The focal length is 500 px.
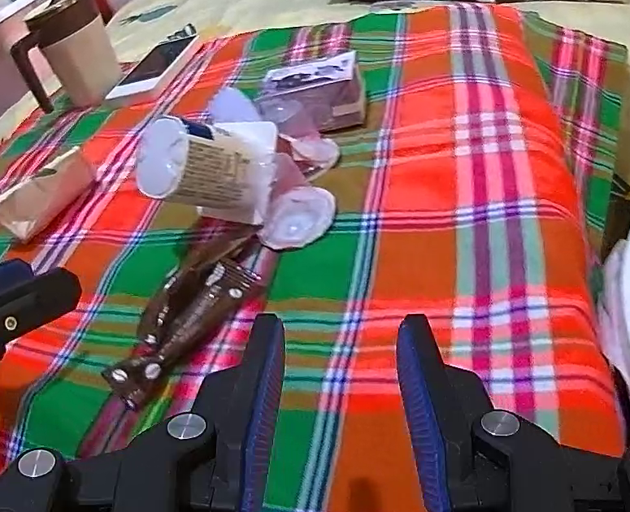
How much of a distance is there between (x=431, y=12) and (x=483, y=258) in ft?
1.056

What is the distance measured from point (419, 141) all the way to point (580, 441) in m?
0.206

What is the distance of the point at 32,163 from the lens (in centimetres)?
45.3

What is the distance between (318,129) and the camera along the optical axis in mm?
345

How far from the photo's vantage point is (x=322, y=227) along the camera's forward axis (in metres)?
0.273

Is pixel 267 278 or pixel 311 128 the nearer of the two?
pixel 267 278

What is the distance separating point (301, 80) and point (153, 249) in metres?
0.155

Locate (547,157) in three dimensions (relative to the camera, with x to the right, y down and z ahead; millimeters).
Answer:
(137, -56, 269)

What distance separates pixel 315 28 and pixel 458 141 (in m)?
0.248

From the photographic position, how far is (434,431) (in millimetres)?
79

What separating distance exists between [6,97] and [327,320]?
1.206 meters

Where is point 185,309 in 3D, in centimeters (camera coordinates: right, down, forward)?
(-6.6, 2.8, 25.0)

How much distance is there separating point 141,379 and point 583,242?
233 mm

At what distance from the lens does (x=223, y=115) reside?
0.347 meters

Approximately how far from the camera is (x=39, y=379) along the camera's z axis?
24.5cm

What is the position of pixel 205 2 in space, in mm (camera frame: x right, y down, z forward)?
(-257, -574, 1026)

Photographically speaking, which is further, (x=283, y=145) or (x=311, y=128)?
(x=311, y=128)

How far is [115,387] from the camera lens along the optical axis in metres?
0.226

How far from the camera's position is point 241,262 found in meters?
0.276

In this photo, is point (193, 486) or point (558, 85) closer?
point (193, 486)

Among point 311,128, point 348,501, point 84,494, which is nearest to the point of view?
point 84,494

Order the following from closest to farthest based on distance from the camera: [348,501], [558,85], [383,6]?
[348,501] → [558,85] → [383,6]

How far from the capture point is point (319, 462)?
0.598 ft
